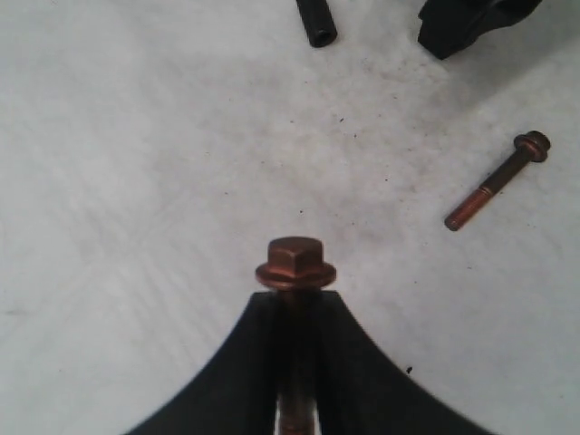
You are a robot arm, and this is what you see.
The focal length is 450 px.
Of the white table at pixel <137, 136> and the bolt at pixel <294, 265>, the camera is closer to the bolt.
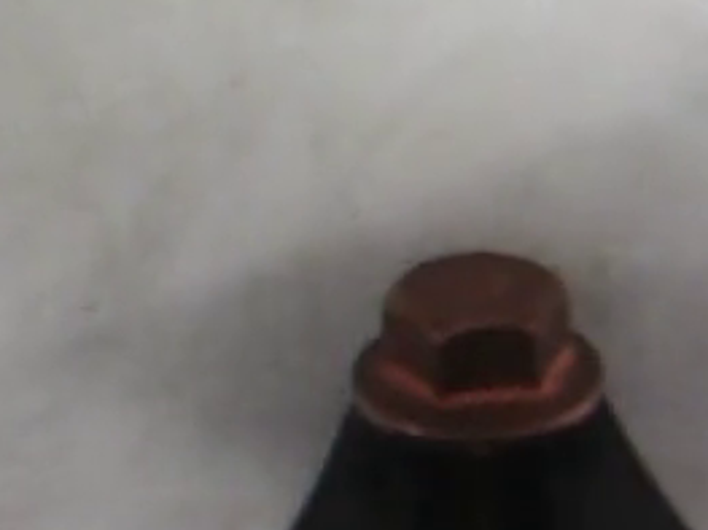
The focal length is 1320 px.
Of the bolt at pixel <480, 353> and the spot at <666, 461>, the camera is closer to the bolt at pixel <480, 353>.
